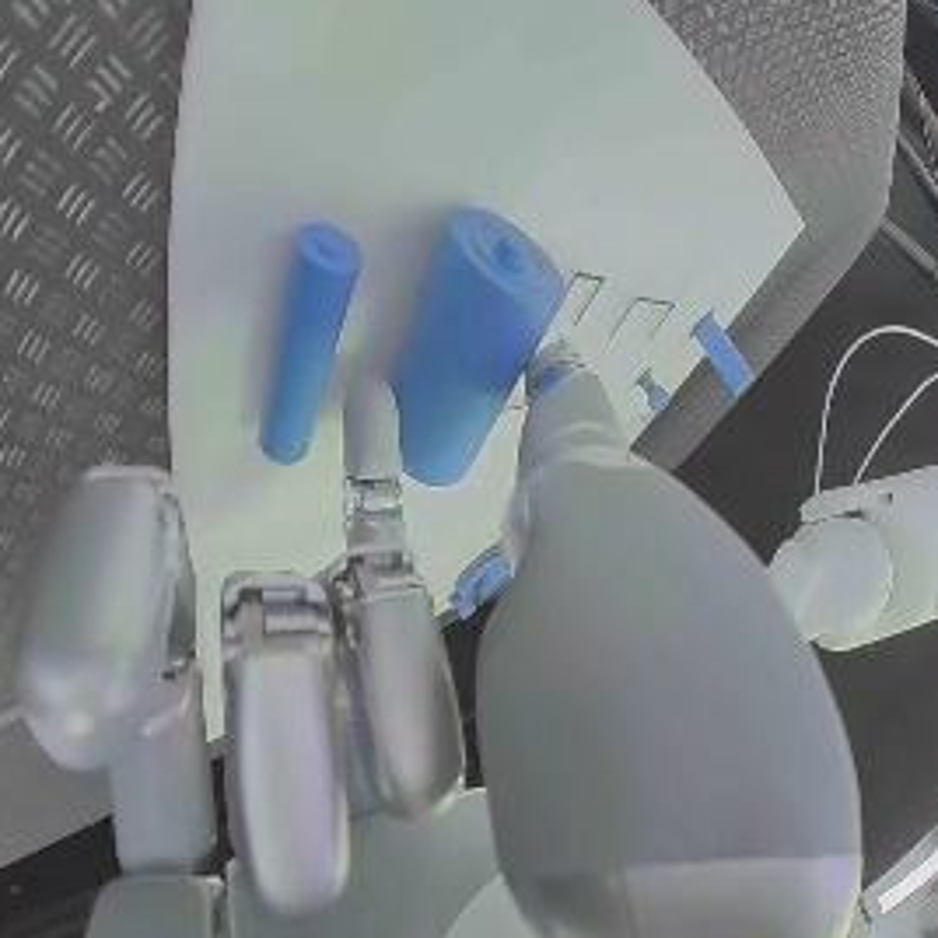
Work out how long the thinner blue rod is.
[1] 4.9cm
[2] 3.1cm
1
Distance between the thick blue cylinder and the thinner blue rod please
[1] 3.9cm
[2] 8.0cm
1
